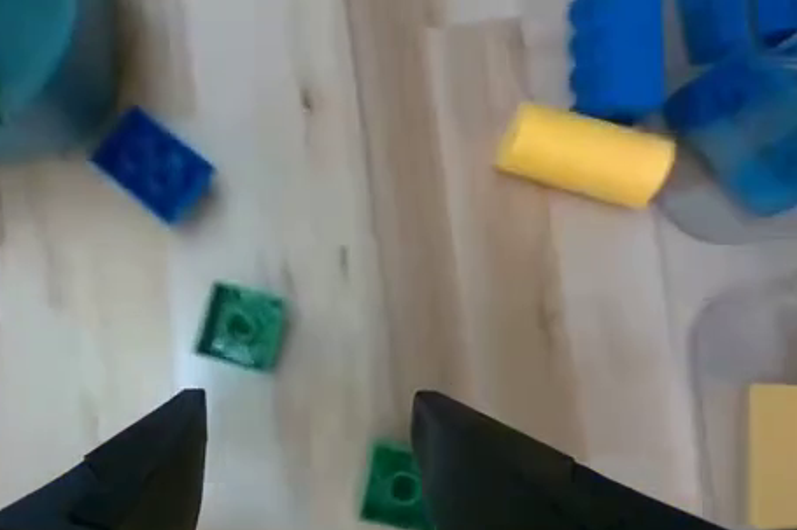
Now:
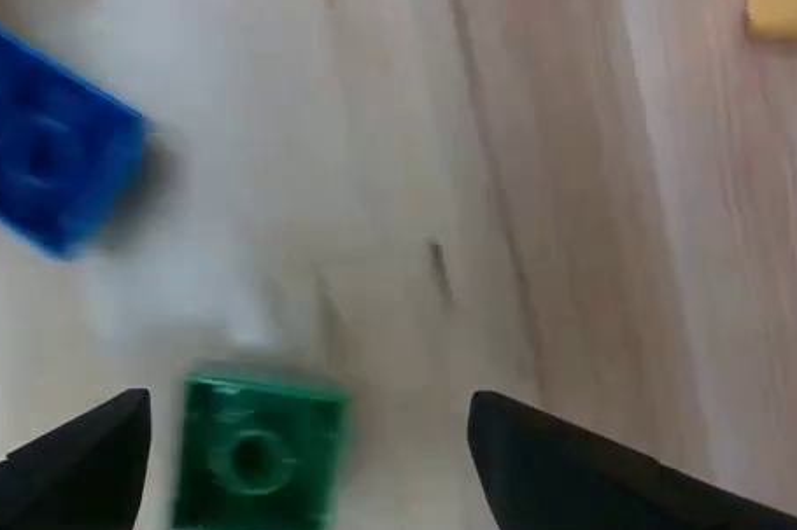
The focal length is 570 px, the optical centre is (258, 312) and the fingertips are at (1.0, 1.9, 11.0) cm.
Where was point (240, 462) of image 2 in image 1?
[232, 326]
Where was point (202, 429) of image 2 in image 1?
[216, 308]
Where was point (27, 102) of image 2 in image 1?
[162, 154]
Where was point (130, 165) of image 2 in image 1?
[204, 187]
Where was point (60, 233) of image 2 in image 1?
[169, 213]
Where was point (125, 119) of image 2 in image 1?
[205, 167]
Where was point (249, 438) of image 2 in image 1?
[240, 311]
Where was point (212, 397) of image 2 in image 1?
[227, 290]
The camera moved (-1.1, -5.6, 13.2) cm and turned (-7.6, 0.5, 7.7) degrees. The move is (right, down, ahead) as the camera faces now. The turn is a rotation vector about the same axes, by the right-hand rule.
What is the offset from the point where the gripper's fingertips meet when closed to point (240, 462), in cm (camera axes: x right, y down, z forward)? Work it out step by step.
In image 1: (232, 326)
Lens distortion: small
With the camera's turn undone = (232, 326) rotated by (7.6, -0.5, -7.7) degrees = (224, 254)
Disparity in y = 254 - 462 = -208 px
Pixels from centre = 254 - 312 = -58 px
Depth = (focal length * move down - pixels from centre * move ahead) / disparity = (570 * (-5.6) - (-58) * 13.2) / (-208) = (-3192 - (-765.6)) / (-208) = -2426.4 / (-208) = 11.7 cm
Right of the camera = (x - centre x) * depth / focal length = (240 - 258) * 11.7 / 570 = -0.4 cm
Down from the camera = (y - centre y) * depth / focal length = (462 - 312) * 11.7 / 570 = 3.1 cm
Offset = (right, down, depth) - fingertips = (-0.4, 3.1, 11.7) - (1.0, 1.9, 11.0) = (-1.4, 1.2, 0.7) cm
Is that point where the fingertips would close? maybe
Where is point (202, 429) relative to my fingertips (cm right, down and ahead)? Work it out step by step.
In image 1: (216, 308)
Lens distortion: small
With the camera's turn undone = (216, 308) rotated by (7.6, -0.5, -7.7) degrees = (205, 238)
Disparity in y = 238 - 429 = -191 px
Pixels from centre = 238 - 312 = -74 px
Depth = (focal length * move down - pixels from centre * move ahead) / disparity = (570 * (-5.6) - (-74) * 13.2) / (-191) = (-3192 - (-976.8)) / (-191) = -2215.2 / (-191) = 11.6 cm
Right of the camera = (x - centre x) * depth / focal length = (202 - 258) * 11.6 / 570 = -1.1 cm
Down from the camera = (y - centre y) * depth / focal length = (429 - 312) * 11.6 / 570 = 2.4 cm
Offset = (right, down, depth) - fingertips = (-1.1, 2.4, 11.6) - (1.0, 1.9, 11.0) = (-2.1, 0.5, 0.6) cm
Is that point where the fingertips would close? maybe
